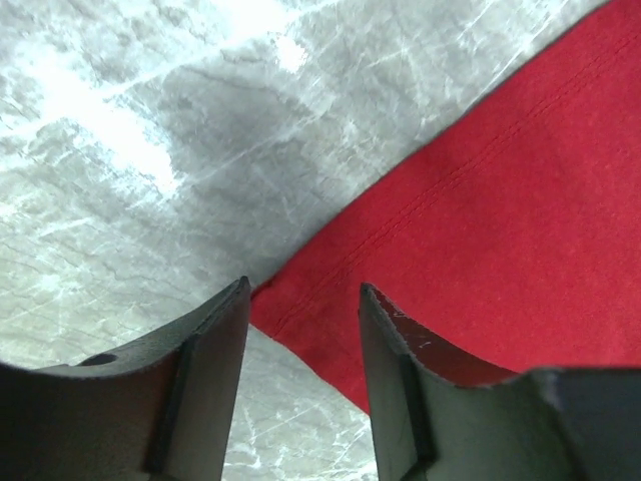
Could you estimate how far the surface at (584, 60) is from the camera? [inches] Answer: 6
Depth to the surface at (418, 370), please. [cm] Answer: 7
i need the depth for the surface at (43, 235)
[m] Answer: 0.15
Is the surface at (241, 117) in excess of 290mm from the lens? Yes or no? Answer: no
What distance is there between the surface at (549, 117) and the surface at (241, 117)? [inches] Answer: 5
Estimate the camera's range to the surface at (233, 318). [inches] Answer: 5
